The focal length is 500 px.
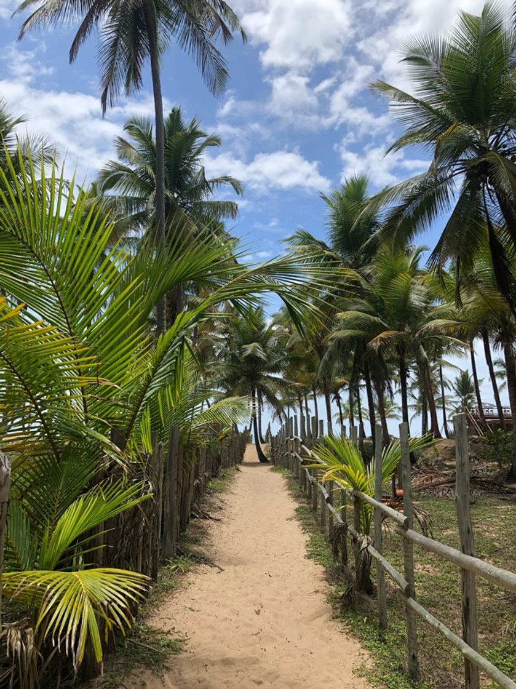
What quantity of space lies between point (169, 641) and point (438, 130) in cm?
973

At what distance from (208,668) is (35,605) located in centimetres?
161

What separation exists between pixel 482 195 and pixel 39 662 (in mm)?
9873

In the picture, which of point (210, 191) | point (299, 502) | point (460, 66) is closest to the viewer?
point (460, 66)

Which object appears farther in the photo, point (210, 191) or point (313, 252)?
point (210, 191)

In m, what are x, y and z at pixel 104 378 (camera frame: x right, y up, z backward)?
(-0.90, -0.20, -2.92)

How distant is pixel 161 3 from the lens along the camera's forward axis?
9.61 m

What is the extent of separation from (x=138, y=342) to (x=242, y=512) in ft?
24.7

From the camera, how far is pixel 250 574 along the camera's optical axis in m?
5.85

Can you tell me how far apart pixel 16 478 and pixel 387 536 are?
5.95 meters

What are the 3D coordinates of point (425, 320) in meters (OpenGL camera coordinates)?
(4.56, 0.65, -13.59)

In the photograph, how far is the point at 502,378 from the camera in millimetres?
44688

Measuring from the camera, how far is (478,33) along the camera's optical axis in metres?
8.91

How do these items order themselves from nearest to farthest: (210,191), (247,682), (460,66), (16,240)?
1. (16,240)
2. (247,682)
3. (460,66)
4. (210,191)

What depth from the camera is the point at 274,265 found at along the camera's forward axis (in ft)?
10.7

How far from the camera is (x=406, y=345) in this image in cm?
1373

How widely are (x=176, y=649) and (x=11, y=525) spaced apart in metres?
1.89

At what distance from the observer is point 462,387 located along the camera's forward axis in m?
42.7

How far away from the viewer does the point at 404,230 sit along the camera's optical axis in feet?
33.7

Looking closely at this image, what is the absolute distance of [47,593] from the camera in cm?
222

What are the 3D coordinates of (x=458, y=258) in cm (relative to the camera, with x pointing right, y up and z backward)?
(403, 173, -1002)

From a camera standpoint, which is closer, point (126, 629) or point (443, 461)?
point (126, 629)

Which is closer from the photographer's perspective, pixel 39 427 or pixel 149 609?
pixel 39 427
